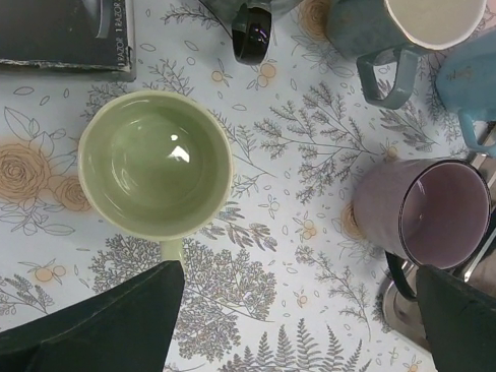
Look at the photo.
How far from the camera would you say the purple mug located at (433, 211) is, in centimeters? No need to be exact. 38 cm
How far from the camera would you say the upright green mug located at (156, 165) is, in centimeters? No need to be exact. 31 cm
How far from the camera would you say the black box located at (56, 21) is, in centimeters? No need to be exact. 23 cm
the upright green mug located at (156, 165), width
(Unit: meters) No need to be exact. 0.09 m
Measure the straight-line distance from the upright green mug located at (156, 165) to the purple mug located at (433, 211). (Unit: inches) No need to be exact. 10 in
